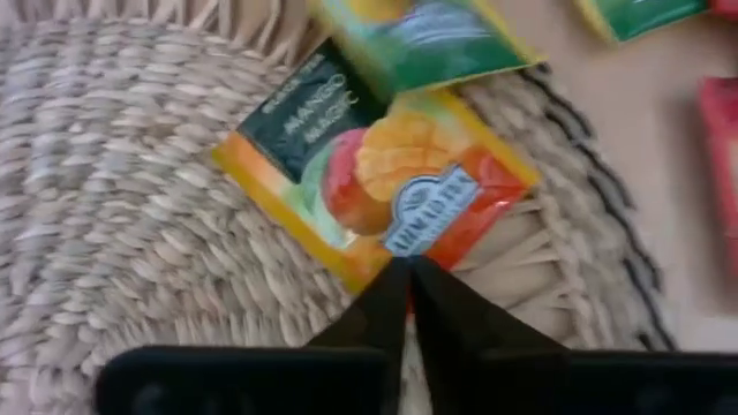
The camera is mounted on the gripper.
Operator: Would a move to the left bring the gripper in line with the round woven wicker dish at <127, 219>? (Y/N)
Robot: Y.
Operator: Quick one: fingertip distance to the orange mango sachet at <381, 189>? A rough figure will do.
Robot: 3 cm.
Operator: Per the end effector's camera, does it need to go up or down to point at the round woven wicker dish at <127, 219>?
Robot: Up.
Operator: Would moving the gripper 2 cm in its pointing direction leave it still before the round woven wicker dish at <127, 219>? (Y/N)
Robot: N.
